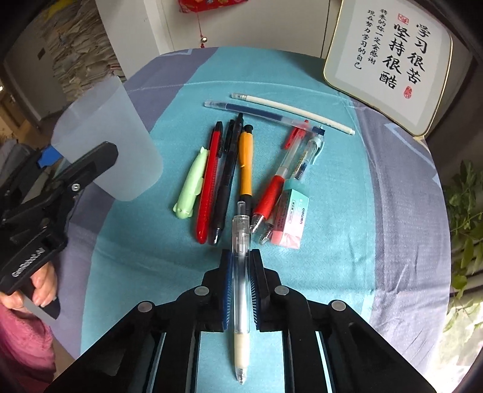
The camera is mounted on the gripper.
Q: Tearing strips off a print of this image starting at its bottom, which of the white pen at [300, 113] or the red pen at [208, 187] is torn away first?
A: The red pen.
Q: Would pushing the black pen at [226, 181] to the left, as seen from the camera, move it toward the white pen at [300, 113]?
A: No.
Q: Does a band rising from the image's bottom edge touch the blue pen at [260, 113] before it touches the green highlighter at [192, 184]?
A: No.
